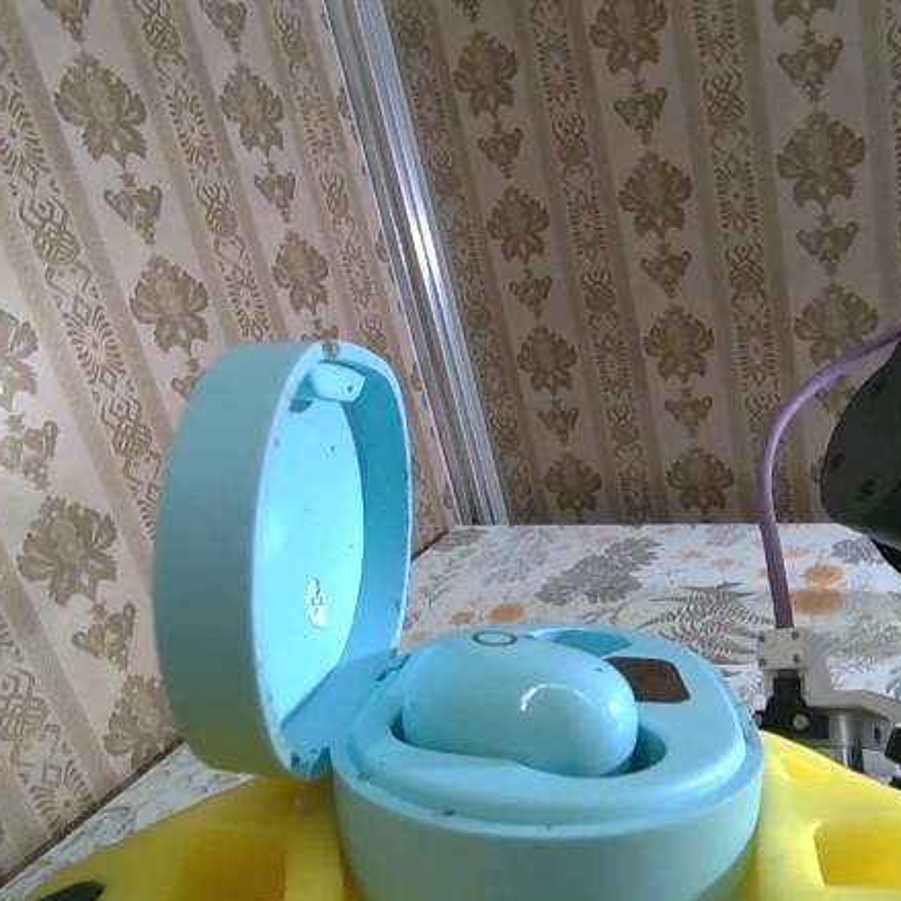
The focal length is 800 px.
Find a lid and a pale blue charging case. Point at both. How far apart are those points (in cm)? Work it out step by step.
Lid: at (243, 606), depth ≈ 5.6 cm
Pale blue charging case: at (503, 871), depth ≈ 5.7 cm
Difference across the image ≈ 2.6 cm
Depth difference = 5.7 - 5.6 = 0.1 cm
Straight-line distance = sqrt(difference across the image^2 + depth difference^2) = sqrt(2.6^2 + 0.1^2) = 2.6 cm
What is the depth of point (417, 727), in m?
0.070
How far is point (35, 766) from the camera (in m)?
0.501
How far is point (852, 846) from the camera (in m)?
0.068
